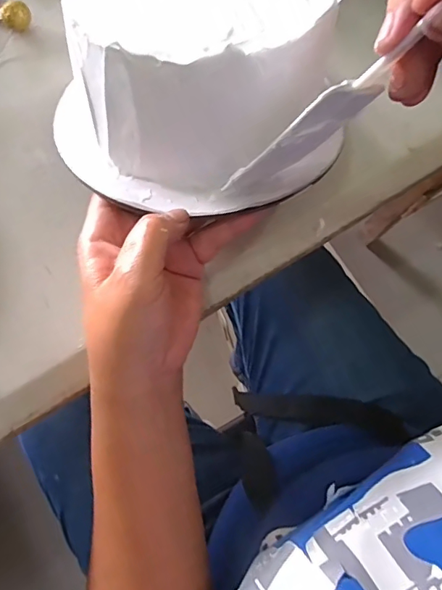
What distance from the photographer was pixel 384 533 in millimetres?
241

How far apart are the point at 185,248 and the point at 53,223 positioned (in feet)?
0.341

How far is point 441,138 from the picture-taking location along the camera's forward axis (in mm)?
350

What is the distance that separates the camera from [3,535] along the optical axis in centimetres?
122.0

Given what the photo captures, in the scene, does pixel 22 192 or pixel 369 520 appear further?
pixel 22 192

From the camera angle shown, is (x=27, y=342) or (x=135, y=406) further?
(x=27, y=342)

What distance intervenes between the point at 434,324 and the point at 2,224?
3.352ft

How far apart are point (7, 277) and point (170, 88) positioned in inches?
6.74

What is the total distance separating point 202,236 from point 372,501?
0.540ft

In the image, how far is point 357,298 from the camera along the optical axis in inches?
22.89

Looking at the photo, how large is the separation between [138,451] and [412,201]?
2.571 feet

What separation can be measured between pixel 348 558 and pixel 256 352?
337 millimetres

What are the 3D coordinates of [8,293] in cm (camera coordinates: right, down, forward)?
(-14.1, -0.2, 30.3)

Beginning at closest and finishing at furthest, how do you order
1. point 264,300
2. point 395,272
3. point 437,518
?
point 437,518, point 264,300, point 395,272

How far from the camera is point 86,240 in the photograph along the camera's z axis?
0.862 feet

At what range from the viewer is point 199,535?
31.5cm

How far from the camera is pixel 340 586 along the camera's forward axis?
0.739ft

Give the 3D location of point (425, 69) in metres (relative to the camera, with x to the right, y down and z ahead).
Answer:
(0.090, -0.099, 0.203)

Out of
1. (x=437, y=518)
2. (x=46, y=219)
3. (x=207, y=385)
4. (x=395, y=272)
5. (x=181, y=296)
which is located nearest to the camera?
(x=437, y=518)

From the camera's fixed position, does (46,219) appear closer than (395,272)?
Yes

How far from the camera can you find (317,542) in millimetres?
245

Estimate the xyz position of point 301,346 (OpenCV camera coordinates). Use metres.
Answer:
(0.088, 0.055, 0.535)

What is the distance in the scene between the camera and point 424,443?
270 mm
